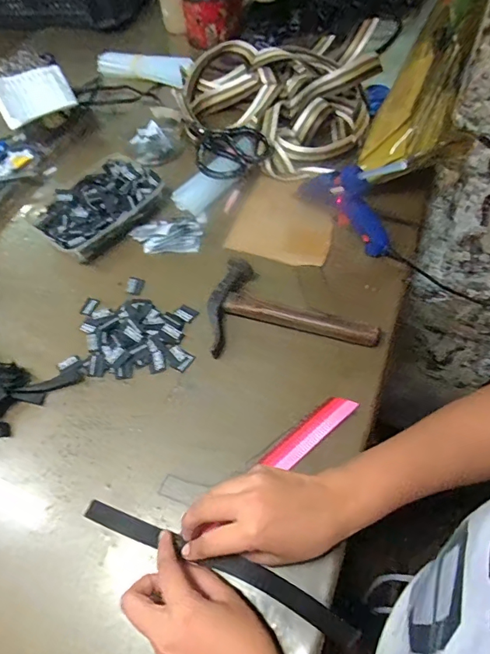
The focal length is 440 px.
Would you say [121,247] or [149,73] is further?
[149,73]

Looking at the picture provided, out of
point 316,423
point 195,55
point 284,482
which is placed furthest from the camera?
point 195,55

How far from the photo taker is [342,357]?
47.4 centimetres

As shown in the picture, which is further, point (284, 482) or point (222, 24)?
point (222, 24)

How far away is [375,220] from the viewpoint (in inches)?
20.07

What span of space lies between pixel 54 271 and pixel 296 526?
0.435 metres

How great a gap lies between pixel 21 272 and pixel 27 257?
2.5cm

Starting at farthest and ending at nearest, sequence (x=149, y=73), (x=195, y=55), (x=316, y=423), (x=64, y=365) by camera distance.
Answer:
(x=195, y=55)
(x=149, y=73)
(x=64, y=365)
(x=316, y=423)

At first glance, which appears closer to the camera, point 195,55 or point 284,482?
point 284,482

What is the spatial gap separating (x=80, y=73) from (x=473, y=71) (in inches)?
38.92

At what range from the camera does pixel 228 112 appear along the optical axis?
0.739 m

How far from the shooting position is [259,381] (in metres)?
0.466

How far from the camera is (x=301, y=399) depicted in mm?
446

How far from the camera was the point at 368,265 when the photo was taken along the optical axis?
53.0 centimetres

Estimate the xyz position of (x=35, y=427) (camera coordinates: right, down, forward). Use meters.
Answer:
(-0.217, 0.104, 0.445)

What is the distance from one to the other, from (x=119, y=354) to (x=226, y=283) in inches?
5.62

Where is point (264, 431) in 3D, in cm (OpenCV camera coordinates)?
(1.9, 10.4, 42.9)

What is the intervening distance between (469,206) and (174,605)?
1.791ft

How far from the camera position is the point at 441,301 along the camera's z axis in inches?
27.00

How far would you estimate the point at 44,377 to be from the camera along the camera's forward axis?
47.8 cm

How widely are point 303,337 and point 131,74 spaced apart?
0.628 metres

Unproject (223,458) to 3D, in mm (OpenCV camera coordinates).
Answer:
(-21, 126, 414)

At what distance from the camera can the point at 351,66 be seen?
0.644 meters
